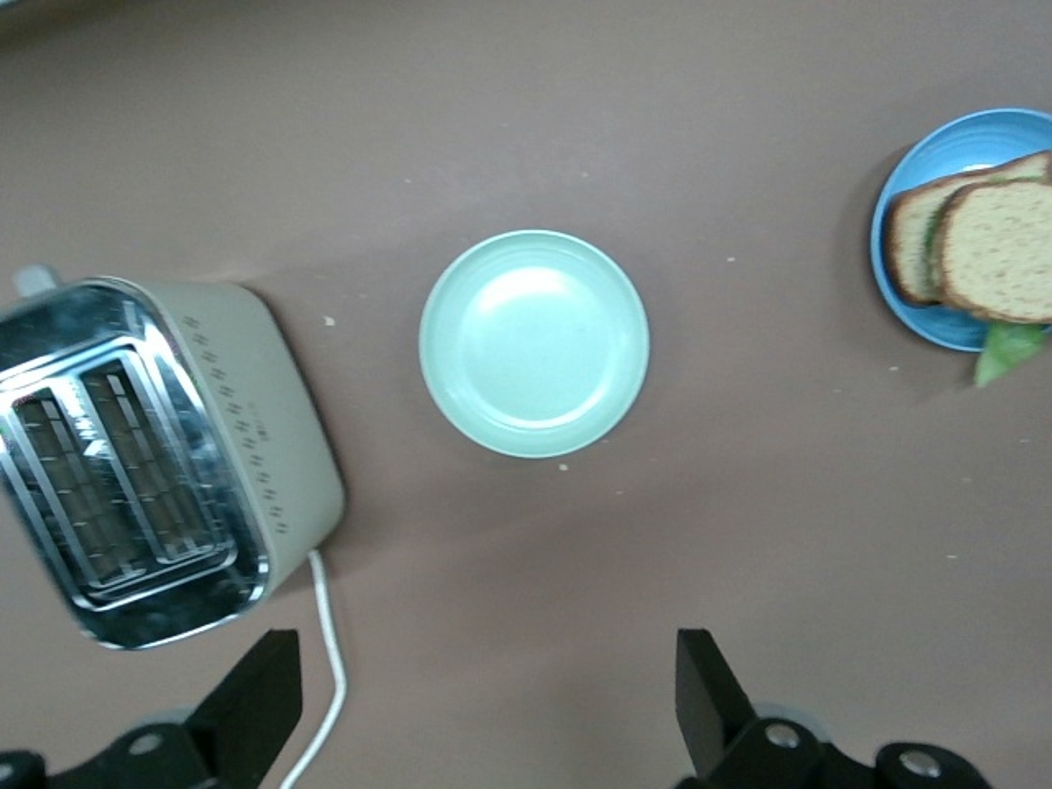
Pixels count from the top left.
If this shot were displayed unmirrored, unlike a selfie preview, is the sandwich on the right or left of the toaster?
right
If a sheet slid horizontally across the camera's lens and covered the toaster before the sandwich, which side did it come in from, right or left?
left
